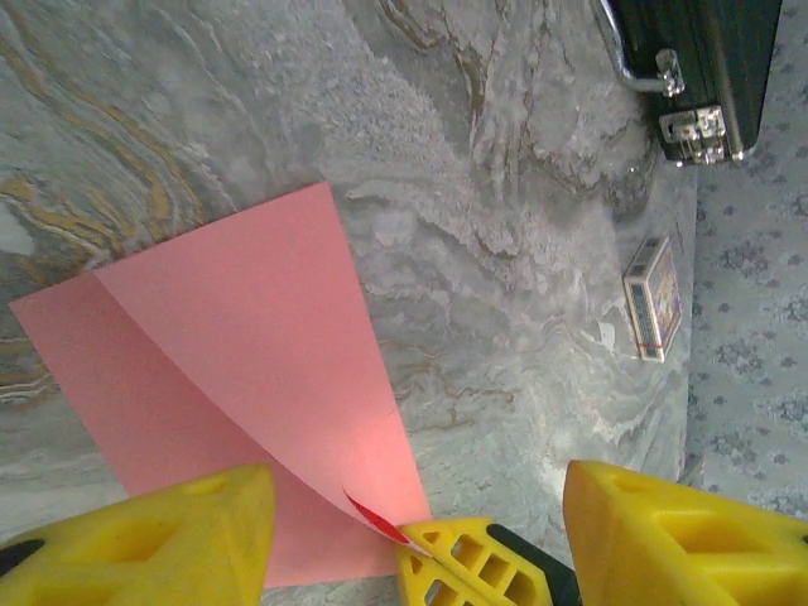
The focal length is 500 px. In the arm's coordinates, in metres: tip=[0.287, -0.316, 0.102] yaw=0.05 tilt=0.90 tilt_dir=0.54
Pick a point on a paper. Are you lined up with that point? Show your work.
Paper: at (217, 350)
Where the gripper would land if it went straight down: (208, 406)
Offset right in the image ≈ 0.003 m
Offset up in the image ≈ 0.017 m
Image right, in the arm's axes = (cos(yaw), sin(yaw)) = (cos(0.05), sin(0.05)) = (0.999, 0.050)
Image up, in the arm's axes = (-sin(yaw), cos(yaw)) = (-0.050, 0.999)
Move = offset right * image right + offset up * image up = 0.003 * (0.999, 0.050) + 0.017 * (-0.050, 0.999) = (0.002, 0.017) m
Goal = tip + move = (0.287, -0.316) + (0.002, 0.017) = (0.289, -0.299) m
Distance to move = sqrt(0.002^2 + 0.017^2) = 0.017 m
Lined up (within 0.02 m)? 0.017 < 0.02, so yes
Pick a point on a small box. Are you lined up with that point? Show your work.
Small box: at (652, 287)
Where the gripper would land if it went straight down: (208, 406)
Offset right in the image ≈ 0.341 m
Offset up in the image ≈ 0.027 m
Image right, in the arm's axes = (cos(yaw), sin(yaw)) = (cos(0.05), sin(0.05)) = (0.999, 0.050)
Image up, in the arm's axes = (-sin(yaw), cos(yaw)) = (-0.050, 0.999)
Move = offset right * image right + offset up * image up = 0.341 * (0.999, 0.050) + 0.027 * (-0.050, 0.999) = (0.339, 0.044) m
Goal = tip + move = (0.287, -0.316) + (0.339, 0.044) = (0.626, -0.272) m
Distance to move = sqrt(0.339^2 + 0.044^2) = 0.342 m
Lined up (within 0.02 m)? 0.342 >= 0.02, so no
